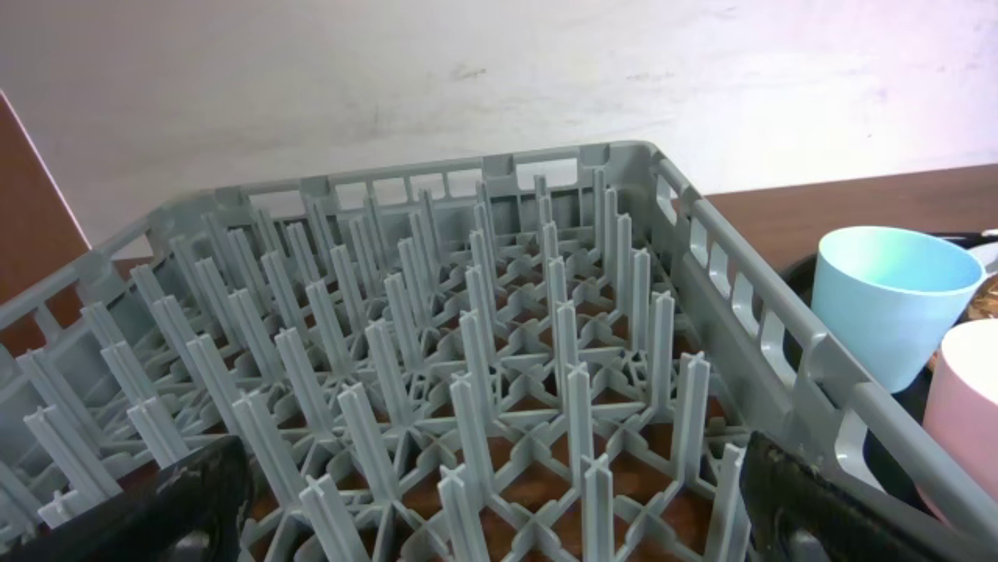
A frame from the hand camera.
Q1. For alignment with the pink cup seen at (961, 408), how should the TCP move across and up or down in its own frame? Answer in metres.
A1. The in-plane displacement from the gripper axis to the pink cup seen at (961, 408) amounts to 0.190 metres to the right and 0.064 metres down.

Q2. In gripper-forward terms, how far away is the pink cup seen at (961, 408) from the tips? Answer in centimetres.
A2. Depth-wise, along the approach, the pink cup seen at (961, 408) lies in front of the fingers by 9.2 centimetres.

